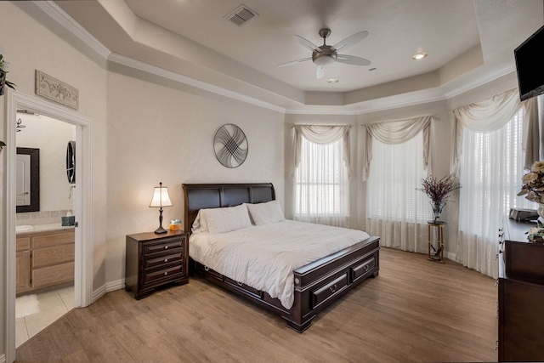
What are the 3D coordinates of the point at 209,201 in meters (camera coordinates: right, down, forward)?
(-0.97, 0.30, 3.93)

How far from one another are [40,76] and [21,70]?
16 centimetres

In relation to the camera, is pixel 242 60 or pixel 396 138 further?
pixel 396 138

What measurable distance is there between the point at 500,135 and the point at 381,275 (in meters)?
2.50

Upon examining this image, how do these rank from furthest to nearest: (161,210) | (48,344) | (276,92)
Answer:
1. (276,92)
2. (161,210)
3. (48,344)

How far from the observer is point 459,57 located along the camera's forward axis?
3596 millimetres

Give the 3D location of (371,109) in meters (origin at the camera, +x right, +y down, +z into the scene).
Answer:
(2.08, -1.50, 5.26)

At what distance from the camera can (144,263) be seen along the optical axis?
2.90m

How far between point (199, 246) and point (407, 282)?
282 cm

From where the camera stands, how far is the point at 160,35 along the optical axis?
116 inches

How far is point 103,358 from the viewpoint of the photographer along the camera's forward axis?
196 cm

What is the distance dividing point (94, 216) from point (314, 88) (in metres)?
4.20

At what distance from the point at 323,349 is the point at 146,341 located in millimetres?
1491

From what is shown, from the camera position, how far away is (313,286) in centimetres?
242

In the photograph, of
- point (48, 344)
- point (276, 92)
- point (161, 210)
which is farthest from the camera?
point (276, 92)

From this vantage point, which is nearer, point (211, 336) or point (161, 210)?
point (211, 336)

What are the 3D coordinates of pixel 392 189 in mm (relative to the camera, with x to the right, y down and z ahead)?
(2376, 151, 4996)

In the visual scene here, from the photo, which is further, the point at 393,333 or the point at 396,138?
the point at 396,138

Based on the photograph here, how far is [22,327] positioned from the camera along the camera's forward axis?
238cm

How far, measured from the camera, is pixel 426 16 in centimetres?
270

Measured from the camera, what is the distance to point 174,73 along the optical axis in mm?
3574

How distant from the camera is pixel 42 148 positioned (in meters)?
3.42

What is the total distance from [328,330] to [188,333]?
1272 millimetres
